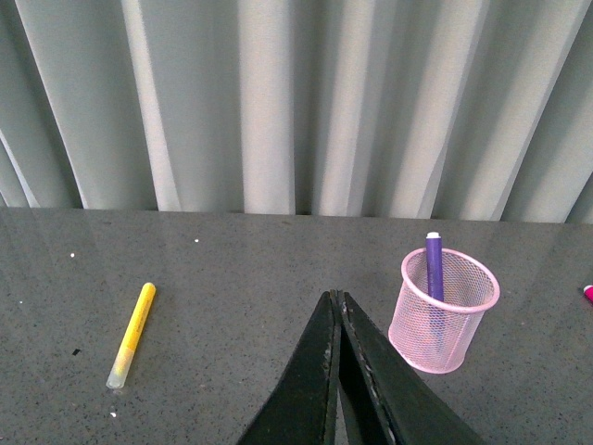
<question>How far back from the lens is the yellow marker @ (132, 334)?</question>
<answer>Approx. 15.2 in</answer>
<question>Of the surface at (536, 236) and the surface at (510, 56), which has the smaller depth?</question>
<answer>The surface at (510, 56)</answer>
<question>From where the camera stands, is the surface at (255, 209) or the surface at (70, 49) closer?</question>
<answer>The surface at (70, 49)</answer>
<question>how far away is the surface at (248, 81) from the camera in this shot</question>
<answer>Approx. 20.0 in</answer>
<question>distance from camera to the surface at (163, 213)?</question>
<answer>Approx. 24.4 in</answer>
